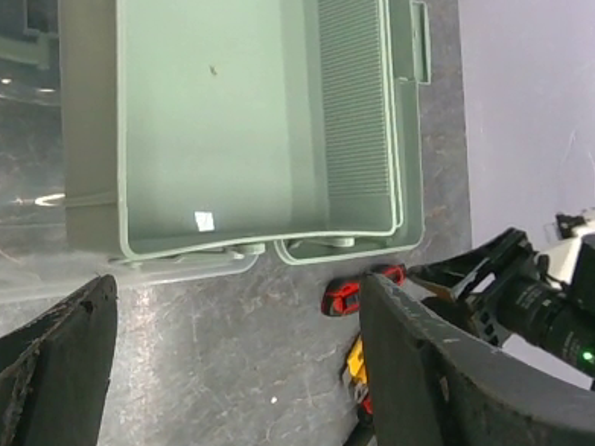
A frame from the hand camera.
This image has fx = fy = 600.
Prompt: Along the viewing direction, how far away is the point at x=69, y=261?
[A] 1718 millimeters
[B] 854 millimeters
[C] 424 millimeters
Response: [C] 424 millimeters

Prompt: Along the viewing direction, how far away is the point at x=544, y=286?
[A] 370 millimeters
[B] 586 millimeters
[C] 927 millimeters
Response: [B] 586 millimeters

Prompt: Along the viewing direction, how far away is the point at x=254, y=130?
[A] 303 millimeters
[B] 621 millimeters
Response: [A] 303 millimeters

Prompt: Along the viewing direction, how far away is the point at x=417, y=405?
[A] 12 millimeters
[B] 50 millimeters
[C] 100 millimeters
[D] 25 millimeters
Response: [C] 100 millimeters

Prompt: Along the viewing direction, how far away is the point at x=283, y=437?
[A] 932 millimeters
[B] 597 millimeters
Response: [B] 597 millimeters

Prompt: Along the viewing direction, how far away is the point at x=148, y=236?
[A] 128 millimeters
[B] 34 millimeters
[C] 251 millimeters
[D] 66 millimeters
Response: [C] 251 millimeters

